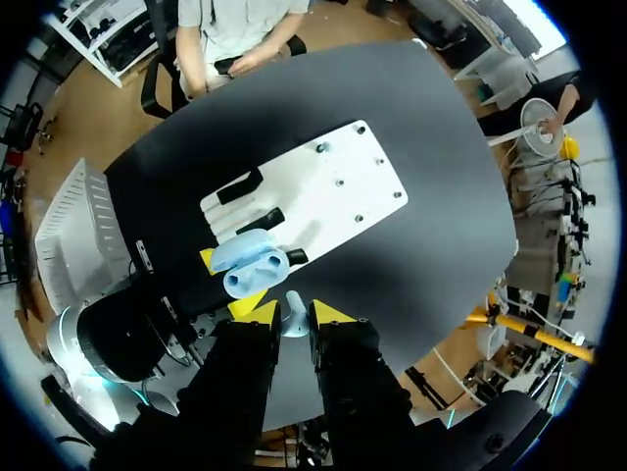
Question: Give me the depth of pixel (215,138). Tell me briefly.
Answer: 0.293 m, roughly.

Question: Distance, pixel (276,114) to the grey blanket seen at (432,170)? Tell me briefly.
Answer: I can't spot any grey blanket.

